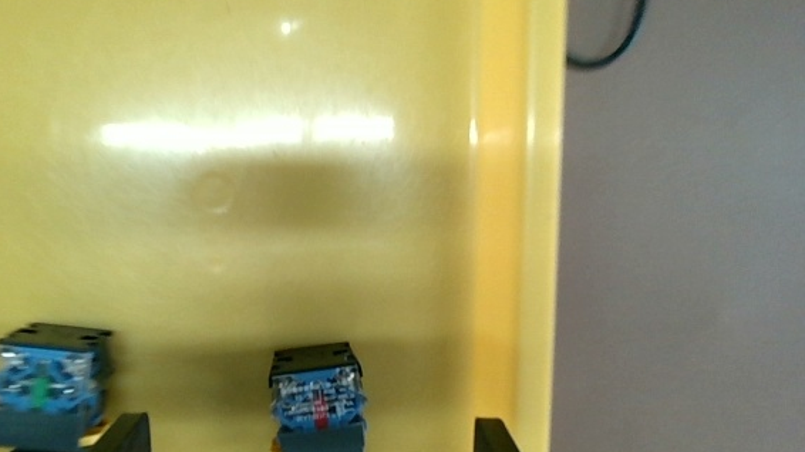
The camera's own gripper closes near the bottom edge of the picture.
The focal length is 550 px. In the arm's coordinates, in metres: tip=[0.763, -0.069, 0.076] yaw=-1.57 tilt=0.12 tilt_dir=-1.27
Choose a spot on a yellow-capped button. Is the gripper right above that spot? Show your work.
Yellow-capped button: at (317, 421)
Spot straight below the gripper: (310, 379)
Error right in the image ≈ 0.002 m
Error up in the image ≈ -0.015 m
Image right, in the arm's axes = (cos(yaw), sin(yaw)) = (cos(-1.57), sin(-1.57)) = (0.001, -1.000)
Image up, in the arm's axes = (-sin(yaw), cos(yaw)) = (1.000, 0.001)
Move = error right × image right + error up × image up = 0.002 × (0.001, -1.000) + (-0.015) × (1.000, 0.001) = (-0.015, -0.002) m
Target = tip + move = (0.763, -0.069) + (-0.015, -0.002) = (0.748, -0.071) m
Distance to move = √((-0.015)² + (-0.002)²) = 0.015 m
Lined up (within 0.02 m)? 0.015 < 0.02, so yes
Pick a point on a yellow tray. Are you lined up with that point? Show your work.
Yellow tray: at (320, 60)
Spot straight below the gripper: (310, 379)
Error right in the image ≈ 0.007 m
Error up in the image ≈ 0.123 m
Image right, in the arm's axes = (cos(yaw), sin(yaw)) = (cos(-1.57), sin(-1.57)) = (0.001, -1.000)
Image up, in the arm's axes = (-sin(yaw), cos(yaw)) = (1.000, 0.001)
Move = error right × image right + error up × image up = 0.007 × (0.001, -1.000) + 0.123 × (1.000, 0.001) = (0.123, -0.007) m
Target = tip + move = (0.763, -0.069) + (0.123, -0.007) = (0.886, -0.076) m
Distance to move = √(0.123² + (-0.007)²) = 0.123 m
Lined up (within 0.02 m)? 0.123 ≥ 0.02, so no
